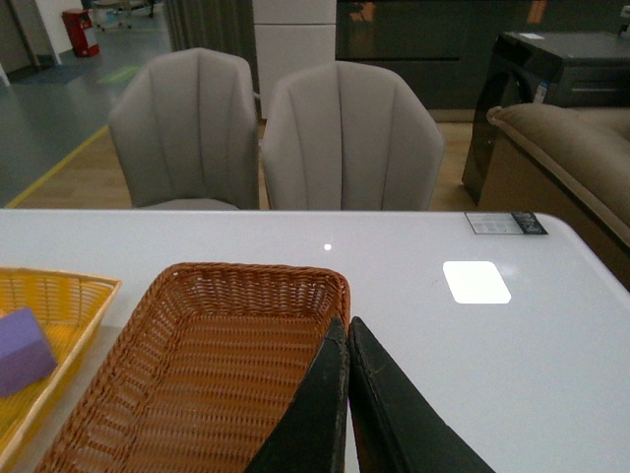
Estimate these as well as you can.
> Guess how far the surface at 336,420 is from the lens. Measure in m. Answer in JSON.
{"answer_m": 0.066}
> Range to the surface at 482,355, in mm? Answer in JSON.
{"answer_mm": 501}
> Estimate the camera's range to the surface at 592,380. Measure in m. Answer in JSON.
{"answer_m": 0.476}
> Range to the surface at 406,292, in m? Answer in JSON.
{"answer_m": 0.580}
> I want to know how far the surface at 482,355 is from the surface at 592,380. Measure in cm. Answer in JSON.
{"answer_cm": 12.9}
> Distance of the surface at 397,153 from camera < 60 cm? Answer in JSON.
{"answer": false}
